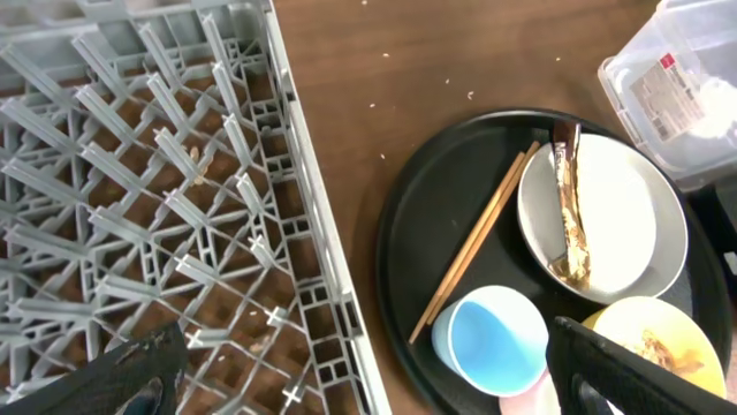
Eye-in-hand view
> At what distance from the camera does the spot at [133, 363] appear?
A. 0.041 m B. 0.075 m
B.
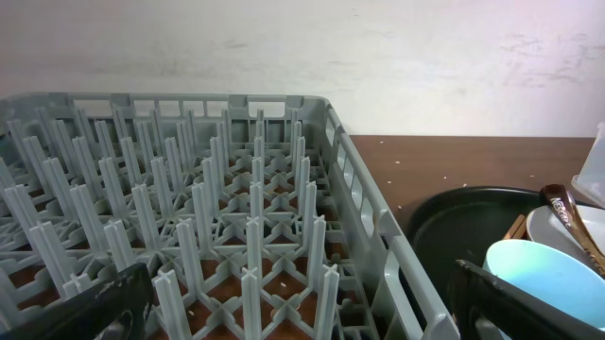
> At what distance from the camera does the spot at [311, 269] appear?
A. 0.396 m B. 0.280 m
B.
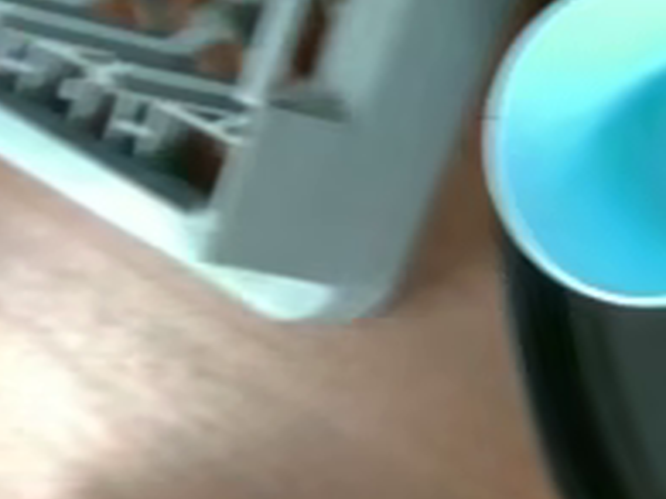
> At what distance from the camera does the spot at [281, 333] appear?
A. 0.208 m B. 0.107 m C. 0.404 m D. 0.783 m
C.
